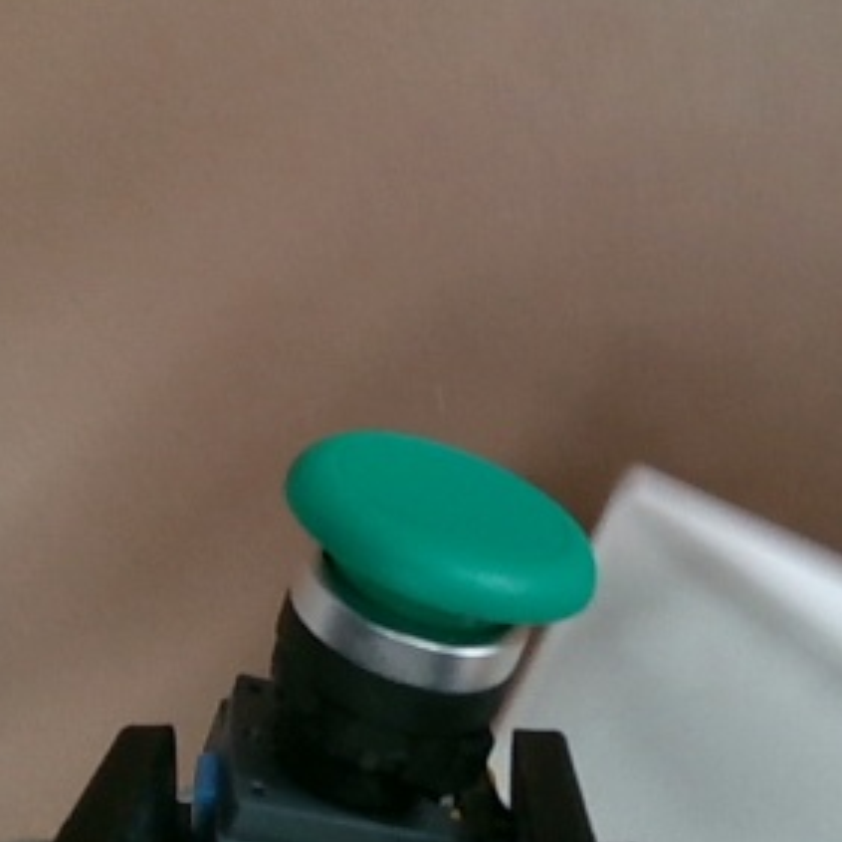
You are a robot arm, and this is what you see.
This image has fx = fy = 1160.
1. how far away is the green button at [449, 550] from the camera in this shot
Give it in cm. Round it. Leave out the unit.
13
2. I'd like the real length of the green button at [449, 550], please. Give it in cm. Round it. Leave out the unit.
4
